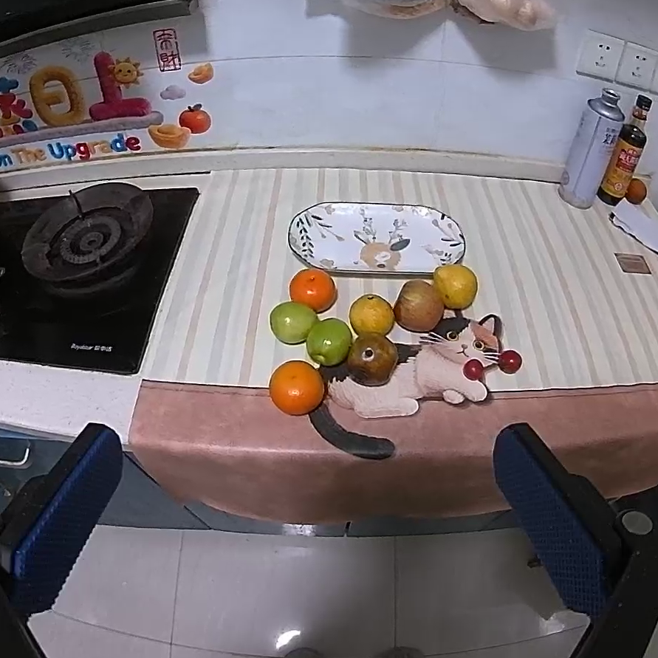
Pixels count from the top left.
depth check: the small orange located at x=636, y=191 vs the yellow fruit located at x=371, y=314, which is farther small orange
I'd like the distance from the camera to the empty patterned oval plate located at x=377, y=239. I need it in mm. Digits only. 723
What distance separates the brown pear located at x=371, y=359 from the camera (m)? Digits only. 0.522
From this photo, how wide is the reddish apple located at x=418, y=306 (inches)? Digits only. 2.6
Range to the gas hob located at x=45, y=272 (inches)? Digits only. 25.8
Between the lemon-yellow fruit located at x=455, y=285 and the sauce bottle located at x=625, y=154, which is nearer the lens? lemon-yellow fruit
